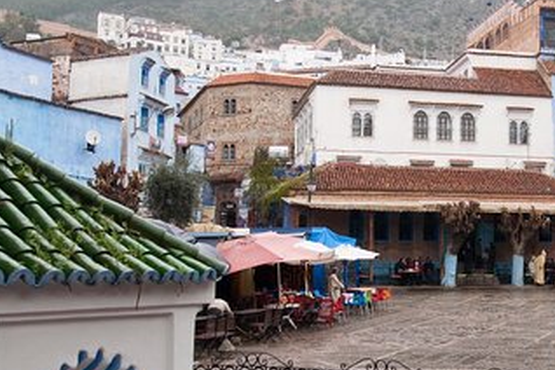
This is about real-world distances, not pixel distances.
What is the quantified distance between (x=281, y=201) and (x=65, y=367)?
111 feet

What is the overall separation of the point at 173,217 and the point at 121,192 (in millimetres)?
8762

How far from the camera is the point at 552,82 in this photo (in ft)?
133

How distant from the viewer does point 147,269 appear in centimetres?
393

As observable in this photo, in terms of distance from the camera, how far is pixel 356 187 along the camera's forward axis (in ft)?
116

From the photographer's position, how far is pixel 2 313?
11.3ft

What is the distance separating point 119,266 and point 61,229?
0.36m

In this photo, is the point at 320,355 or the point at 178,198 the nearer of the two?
the point at 320,355

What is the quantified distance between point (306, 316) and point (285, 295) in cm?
80

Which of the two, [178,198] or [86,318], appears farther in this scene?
[178,198]

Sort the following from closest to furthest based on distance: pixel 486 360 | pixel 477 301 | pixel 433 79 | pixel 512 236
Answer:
1. pixel 486 360
2. pixel 477 301
3. pixel 512 236
4. pixel 433 79

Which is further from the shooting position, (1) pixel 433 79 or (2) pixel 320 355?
(1) pixel 433 79

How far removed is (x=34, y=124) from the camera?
103ft

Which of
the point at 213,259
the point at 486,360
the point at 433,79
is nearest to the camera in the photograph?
the point at 213,259

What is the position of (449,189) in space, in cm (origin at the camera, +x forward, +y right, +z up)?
(3600, 774, -18)

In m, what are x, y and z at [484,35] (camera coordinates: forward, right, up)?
(59.21, 15.27, 11.06)

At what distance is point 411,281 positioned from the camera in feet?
114

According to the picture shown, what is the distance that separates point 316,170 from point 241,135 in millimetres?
19129

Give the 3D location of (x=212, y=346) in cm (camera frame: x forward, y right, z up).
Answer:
(1708, -135, -337)

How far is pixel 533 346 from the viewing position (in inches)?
670

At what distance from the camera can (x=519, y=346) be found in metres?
17.1

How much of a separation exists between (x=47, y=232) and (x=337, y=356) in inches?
498

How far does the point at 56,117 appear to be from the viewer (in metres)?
32.3
